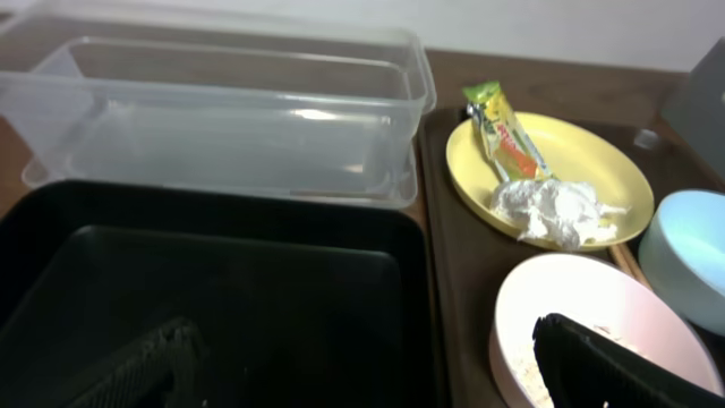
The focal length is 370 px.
**Question:** remaining end effector advance to the yellow plate at pixel [582, 159]? Use a full sentence.
**Answer:** Moving straight along its axis, the tool tip reaches the level of the yellow plate at pixel [582, 159] after 0.289 m.

**Question:** How far are the gripper fingertips from the black tray at pixel [292, 277]? Use a full sentence.
**Answer:** From the end effector fingertips to the black tray at pixel [292, 277] it is 0.180 m.

**Question:** What's the approach-axis offset to the white tissue at pixel [552, 207] from the fingertips? Use a full sentence.
**Answer:** For the fingertips to be even with the white tissue at pixel [552, 207], the arm must advance 0.177 m.

**Question:** How far do I need to slide sideways to line up with the white tissue at pixel [552, 207]? Use a full sentence.
**Answer:** Relative to the jaws, the side-to-side position of the white tissue at pixel [552, 207] is 0.141 m to the right.

**Question:** Should you shift left or right to be lined up with the yellow plate at pixel [582, 159]? Use a full sentence.
**Answer:** To center on the yellow plate at pixel [582, 159], the arm must translate right.

